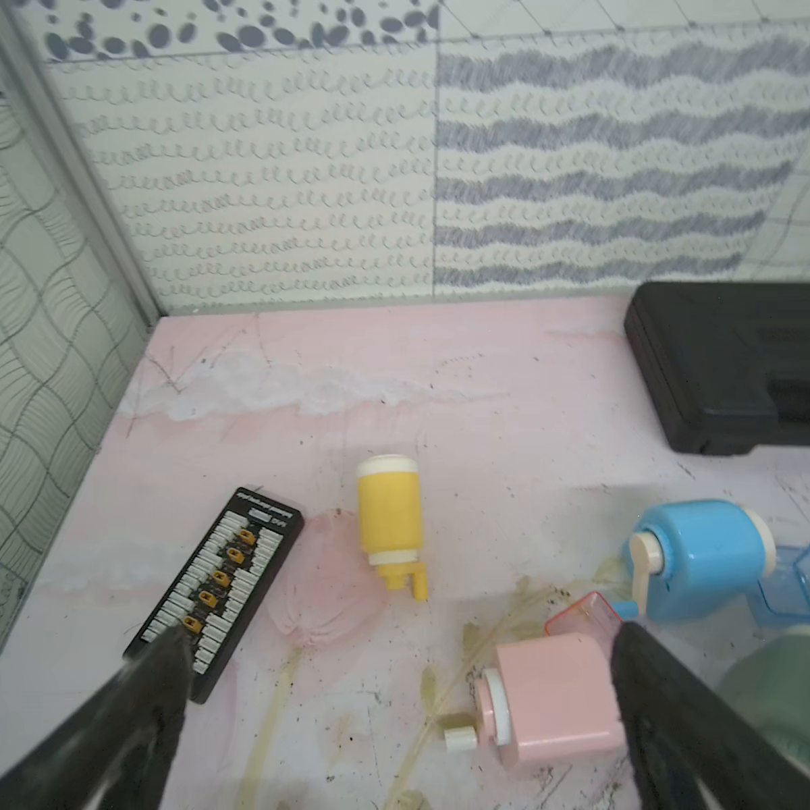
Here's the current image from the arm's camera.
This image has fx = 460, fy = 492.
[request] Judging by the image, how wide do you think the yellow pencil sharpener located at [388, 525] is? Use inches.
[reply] The yellow pencil sharpener located at [388, 525]: about 1.8in.
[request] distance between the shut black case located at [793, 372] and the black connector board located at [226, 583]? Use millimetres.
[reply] Around 518mm, point to point.
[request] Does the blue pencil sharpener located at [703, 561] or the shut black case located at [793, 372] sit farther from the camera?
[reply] The shut black case is the farther one.
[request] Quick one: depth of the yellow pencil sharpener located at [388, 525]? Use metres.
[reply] About 0.316m.
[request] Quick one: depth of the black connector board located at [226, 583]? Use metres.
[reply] 0.357m, roughly.
